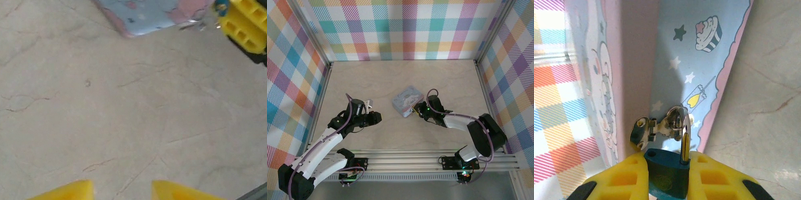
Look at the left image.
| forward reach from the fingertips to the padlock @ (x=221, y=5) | 7.8 inches |
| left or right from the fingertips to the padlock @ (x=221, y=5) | right |
